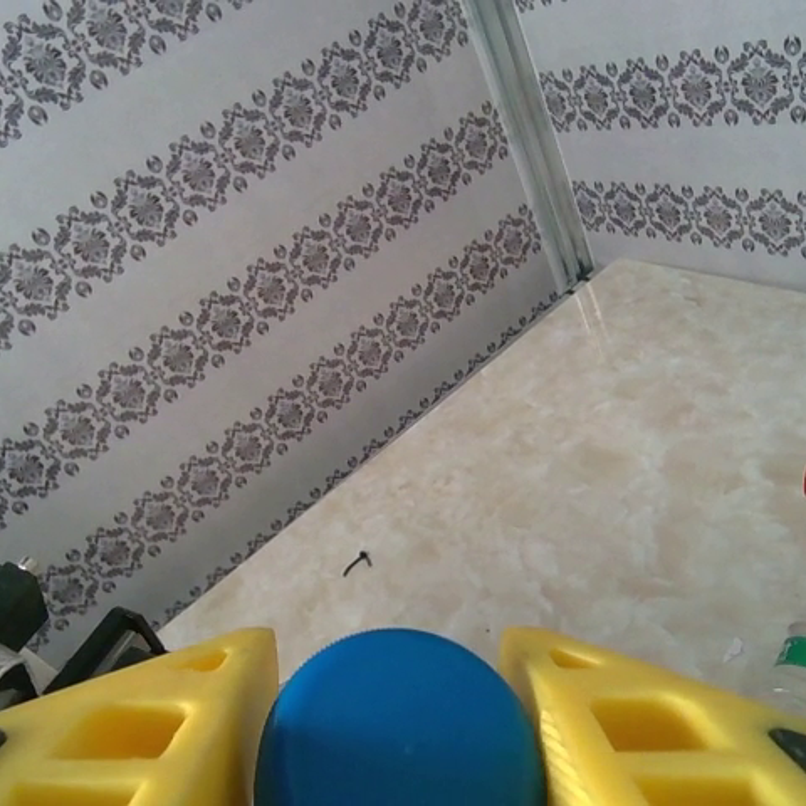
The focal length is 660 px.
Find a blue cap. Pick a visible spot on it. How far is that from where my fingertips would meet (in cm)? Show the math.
Where the fingertips would meet: pixel (391, 659), depth ≈ 9.3 cm
Blue cap: pixel (402, 714), depth ≈ 7.0 cm
Ahead = object depth - fingertip depth = 7.0 - 9.3 = -2.3 cm
Right of the fingertips ≈ 0.1 cm
Down from the fingertips ≈ -0.3 cm
Distance = √(ahead² + right² + down²) = √((-2.3)² + 0.1² + (-0.3)²) = 2.3 cm
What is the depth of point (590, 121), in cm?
72.0
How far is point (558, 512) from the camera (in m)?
0.569
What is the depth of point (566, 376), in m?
0.702
